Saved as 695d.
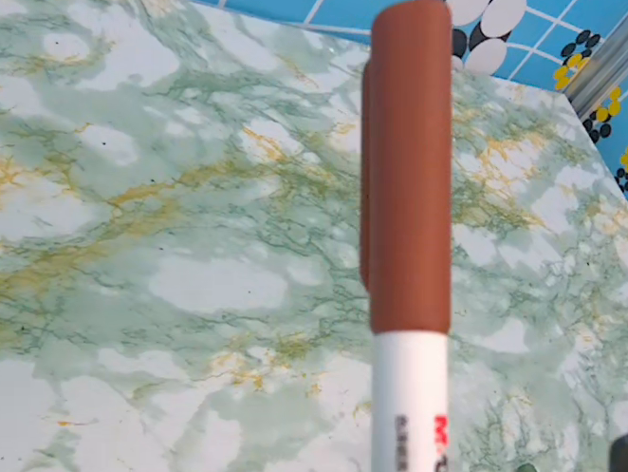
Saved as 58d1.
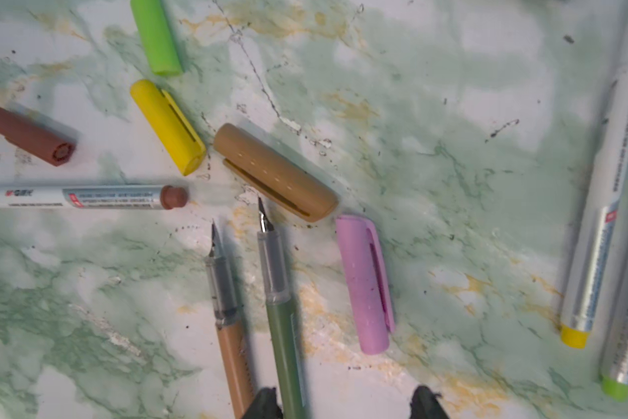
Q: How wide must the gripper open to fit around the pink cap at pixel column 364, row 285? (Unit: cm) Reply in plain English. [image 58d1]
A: I'd say 1.8 cm.
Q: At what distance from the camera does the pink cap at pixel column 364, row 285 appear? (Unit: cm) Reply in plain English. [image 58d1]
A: Close to 14.0 cm.
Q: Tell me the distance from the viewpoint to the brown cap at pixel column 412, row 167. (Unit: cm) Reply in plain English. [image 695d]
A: Somewhere near 8.3 cm.
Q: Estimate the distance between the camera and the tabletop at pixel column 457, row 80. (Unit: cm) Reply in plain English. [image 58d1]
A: It's about 13.5 cm away.
